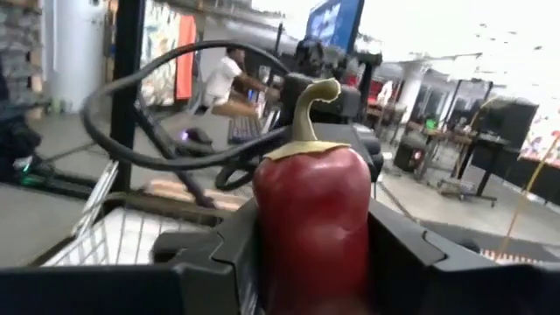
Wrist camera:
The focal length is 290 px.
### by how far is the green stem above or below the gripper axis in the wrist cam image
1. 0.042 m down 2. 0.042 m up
2

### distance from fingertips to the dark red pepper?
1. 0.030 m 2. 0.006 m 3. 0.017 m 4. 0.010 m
1

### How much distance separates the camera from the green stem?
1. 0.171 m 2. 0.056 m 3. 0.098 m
3

